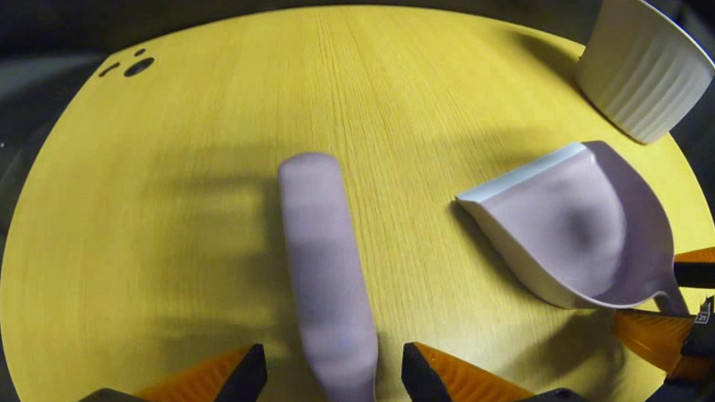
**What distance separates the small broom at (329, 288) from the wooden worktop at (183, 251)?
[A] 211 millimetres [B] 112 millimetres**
[B] 112 millimetres

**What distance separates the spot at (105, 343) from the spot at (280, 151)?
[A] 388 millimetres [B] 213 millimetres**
[B] 213 millimetres

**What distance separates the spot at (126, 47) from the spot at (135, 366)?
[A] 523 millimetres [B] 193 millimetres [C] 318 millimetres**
[A] 523 millimetres

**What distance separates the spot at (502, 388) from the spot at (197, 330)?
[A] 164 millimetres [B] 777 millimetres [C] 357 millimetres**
[A] 164 millimetres

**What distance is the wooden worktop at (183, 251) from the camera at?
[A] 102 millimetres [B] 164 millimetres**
[B] 164 millimetres

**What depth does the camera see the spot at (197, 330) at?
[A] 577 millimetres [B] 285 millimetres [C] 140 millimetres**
[C] 140 millimetres

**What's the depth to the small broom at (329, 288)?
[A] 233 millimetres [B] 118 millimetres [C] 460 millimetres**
[B] 118 millimetres

